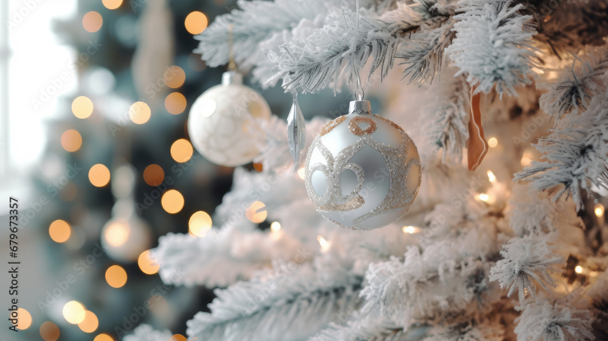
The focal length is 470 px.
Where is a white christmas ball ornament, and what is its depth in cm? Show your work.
Position in the image: (362, 170)
Opposite edges: (358, 100), (366, 228)
Apparent size = √((366 - 358)² + (228 - 100)²) = 128 px
Actual size ≈ 9.0 cm
Distance from the camera = focal length · actual size / apparent size = 470 · 9.0 / 128 = 33.0 cm
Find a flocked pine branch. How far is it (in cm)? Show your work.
Position in the image: (343, 48)
Opposite edges: (276, 75), (416, 16)
Apparent size = √((416 - 276)² + (75 - 16)²) = 152 px
Actual size ≈ 9.9 cm
Distance from the camera = focal length · actual size / apparent size = 470 · 9.9 / 152 = 30.6 cm
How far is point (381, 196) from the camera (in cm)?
32.5
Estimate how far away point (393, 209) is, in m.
0.332
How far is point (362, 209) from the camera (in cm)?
32.8
